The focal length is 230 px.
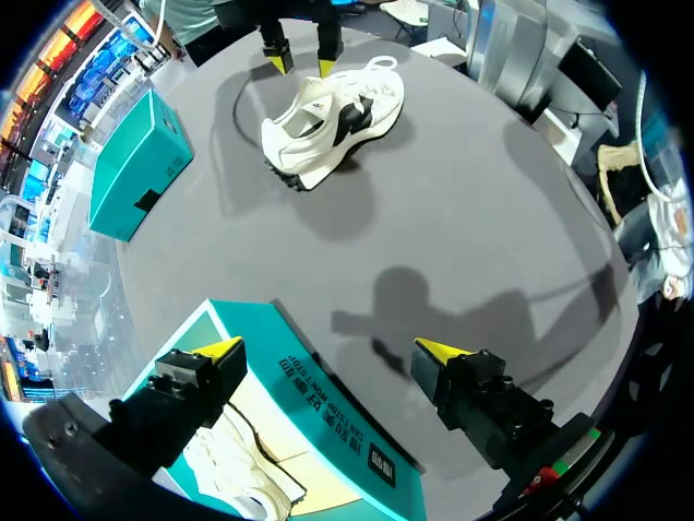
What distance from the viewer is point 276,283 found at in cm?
32.5

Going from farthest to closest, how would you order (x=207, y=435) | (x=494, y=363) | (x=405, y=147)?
(x=405, y=147) > (x=207, y=435) > (x=494, y=363)

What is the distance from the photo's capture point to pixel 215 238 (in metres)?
0.356

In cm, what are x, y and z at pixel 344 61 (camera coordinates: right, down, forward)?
(-0.2, -48.3, 40.8)

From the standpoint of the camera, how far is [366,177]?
1.105 ft

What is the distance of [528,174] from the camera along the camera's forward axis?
0.979 feet

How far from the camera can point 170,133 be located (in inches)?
13.51

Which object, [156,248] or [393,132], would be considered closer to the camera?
[393,132]

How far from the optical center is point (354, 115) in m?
0.283

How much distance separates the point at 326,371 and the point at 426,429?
0.174 metres

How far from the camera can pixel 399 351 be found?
0.284m

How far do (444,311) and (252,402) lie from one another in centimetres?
31.5

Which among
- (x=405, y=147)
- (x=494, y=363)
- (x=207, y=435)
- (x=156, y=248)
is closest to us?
(x=494, y=363)

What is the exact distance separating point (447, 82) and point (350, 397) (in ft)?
2.037

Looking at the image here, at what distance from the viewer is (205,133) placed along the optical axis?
423mm

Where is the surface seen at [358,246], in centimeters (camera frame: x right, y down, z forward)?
(1.6, -2.0, 31.8)

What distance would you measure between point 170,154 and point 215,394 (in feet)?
1.711

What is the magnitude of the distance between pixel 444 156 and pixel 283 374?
1.243 ft

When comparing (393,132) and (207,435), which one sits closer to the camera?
(207,435)

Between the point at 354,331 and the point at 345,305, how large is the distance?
1.47 inches

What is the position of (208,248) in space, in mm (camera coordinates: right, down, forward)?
(-242, -21, 354)

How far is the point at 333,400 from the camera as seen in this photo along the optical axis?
24.5cm

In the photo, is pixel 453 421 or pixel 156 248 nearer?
pixel 453 421
